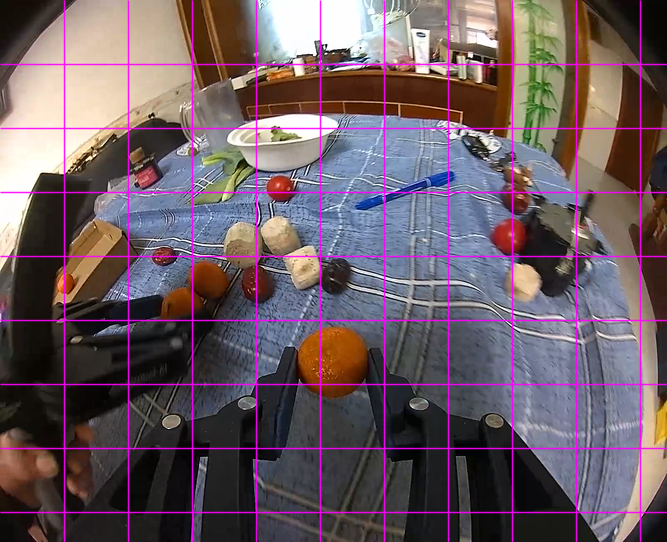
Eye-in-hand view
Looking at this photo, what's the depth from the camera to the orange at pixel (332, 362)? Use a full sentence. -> The camera's distance to the orange at pixel (332, 362) comes out to 10.4cm.
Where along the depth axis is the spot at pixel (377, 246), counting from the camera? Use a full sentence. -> The range from the camera to the spot at pixel (377, 246) is 20.4cm.
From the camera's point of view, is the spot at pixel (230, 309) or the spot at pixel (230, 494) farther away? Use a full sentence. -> Of the spot at pixel (230, 494) and the spot at pixel (230, 309), the one sitting further away is the spot at pixel (230, 309).
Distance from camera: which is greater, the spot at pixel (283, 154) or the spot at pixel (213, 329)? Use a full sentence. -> Ranking the spot at pixel (283, 154) and the spot at pixel (213, 329) by depth, the farther comes out as the spot at pixel (283, 154).
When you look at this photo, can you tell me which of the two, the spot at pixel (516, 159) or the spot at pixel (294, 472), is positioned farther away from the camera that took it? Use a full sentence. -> For the spot at pixel (516, 159) versus the spot at pixel (294, 472), the deeper object is the spot at pixel (516, 159).
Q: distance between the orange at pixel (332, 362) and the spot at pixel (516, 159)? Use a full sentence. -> Taking depth into account, the orange at pixel (332, 362) and the spot at pixel (516, 159) are 41.7cm apart.
